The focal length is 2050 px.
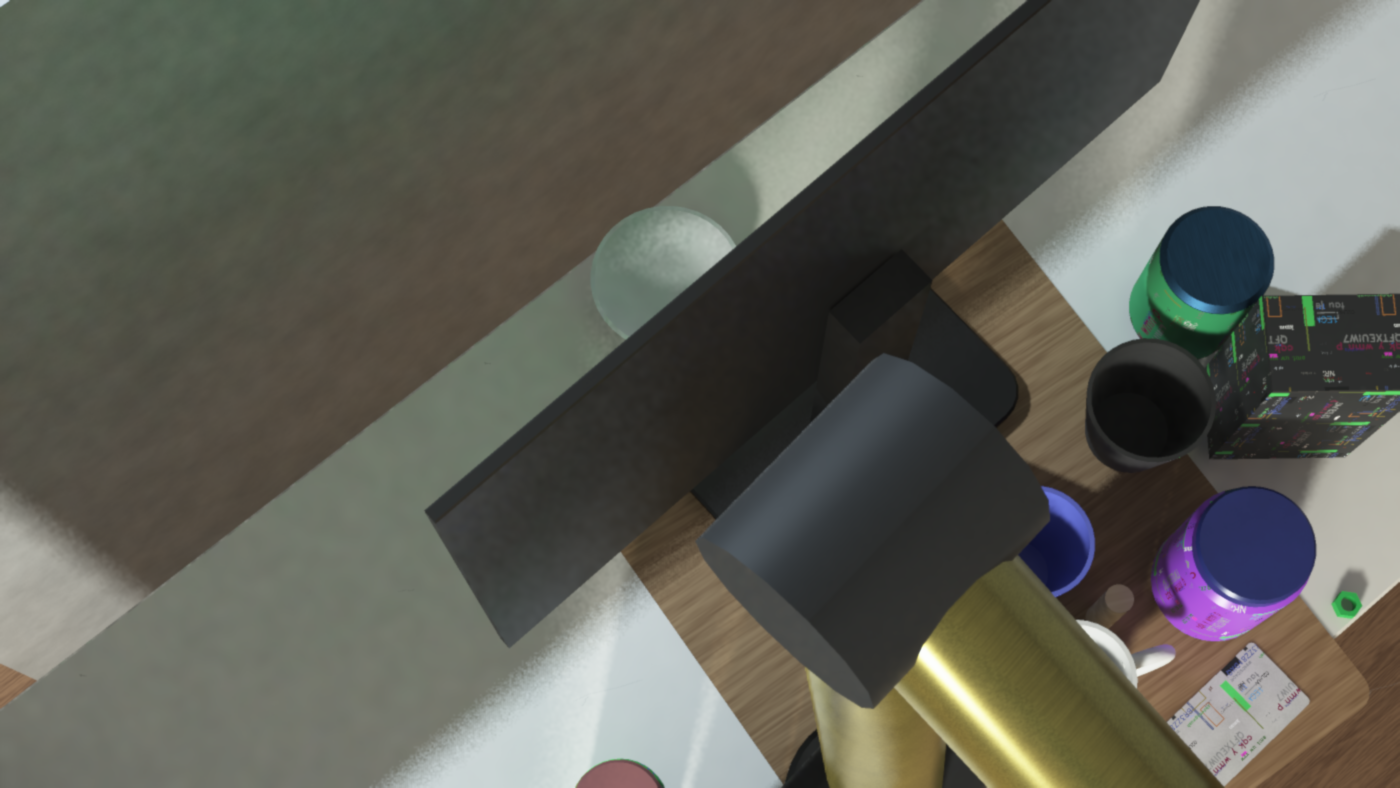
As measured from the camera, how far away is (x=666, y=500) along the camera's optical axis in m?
1.22

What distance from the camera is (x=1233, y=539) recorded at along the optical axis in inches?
49.22

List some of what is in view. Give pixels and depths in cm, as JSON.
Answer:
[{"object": "can", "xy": [1202, 279], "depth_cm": 131.4}, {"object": "monitor", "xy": [803, 309], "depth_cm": 108.7}]

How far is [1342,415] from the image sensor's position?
129.0 cm

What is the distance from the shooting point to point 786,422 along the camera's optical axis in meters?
1.39

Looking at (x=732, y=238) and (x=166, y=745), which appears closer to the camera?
(x=166, y=745)

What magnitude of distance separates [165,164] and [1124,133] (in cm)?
66.3

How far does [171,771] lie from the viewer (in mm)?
1339

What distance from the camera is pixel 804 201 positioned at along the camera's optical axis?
0.93 meters

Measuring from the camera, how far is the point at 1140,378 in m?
1.38

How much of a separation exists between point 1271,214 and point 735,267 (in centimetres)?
64.9

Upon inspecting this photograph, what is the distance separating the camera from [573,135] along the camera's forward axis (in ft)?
5.78

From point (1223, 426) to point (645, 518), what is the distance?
1.333 ft

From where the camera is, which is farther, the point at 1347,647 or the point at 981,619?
the point at 1347,647

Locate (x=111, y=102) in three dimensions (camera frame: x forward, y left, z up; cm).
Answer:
(122.2, 35.0, 17.4)

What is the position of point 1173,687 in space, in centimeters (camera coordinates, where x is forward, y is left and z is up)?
(135.0, -31.1, -19.3)

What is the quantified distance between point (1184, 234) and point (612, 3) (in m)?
0.51

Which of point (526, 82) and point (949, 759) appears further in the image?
point (526, 82)
